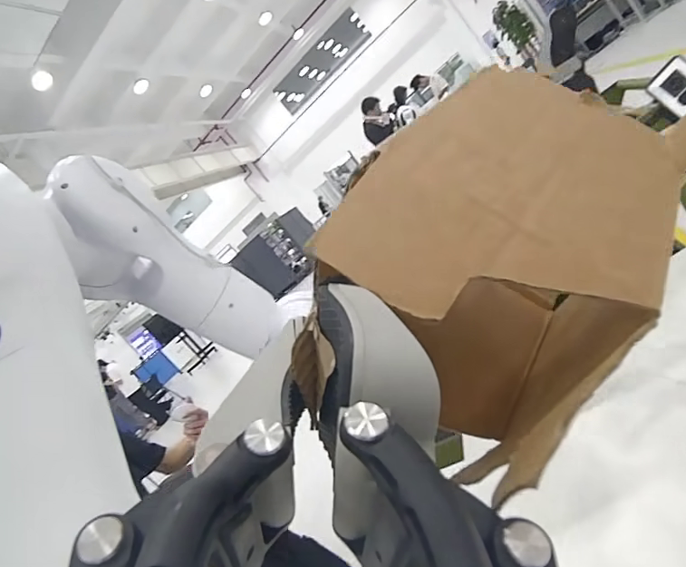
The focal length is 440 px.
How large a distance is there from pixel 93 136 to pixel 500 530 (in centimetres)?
625.3

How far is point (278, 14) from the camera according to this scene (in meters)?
6.061

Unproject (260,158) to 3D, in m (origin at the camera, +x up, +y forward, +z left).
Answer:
(1.768, 6.222, 1.189)

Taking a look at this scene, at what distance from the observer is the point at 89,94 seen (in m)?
4.919

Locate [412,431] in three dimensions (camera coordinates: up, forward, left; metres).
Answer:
(-0.032, 0.094, -0.015)

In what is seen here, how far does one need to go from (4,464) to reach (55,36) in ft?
18.396

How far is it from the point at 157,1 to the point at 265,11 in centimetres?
170.7

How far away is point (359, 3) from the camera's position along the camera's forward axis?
6115mm

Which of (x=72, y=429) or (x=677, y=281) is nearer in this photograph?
(x=72, y=429)

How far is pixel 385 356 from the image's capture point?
0.096 metres

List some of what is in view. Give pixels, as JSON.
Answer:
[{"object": "carton", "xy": [521, 216]}]

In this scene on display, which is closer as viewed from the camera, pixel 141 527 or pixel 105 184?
pixel 141 527

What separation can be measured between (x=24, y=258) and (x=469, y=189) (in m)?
0.275

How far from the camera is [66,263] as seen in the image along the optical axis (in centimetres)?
31.4

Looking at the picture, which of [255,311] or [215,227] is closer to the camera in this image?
[255,311]

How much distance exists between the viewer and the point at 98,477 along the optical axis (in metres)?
0.298

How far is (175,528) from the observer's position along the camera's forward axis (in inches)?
2.49

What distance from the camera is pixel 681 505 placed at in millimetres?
323
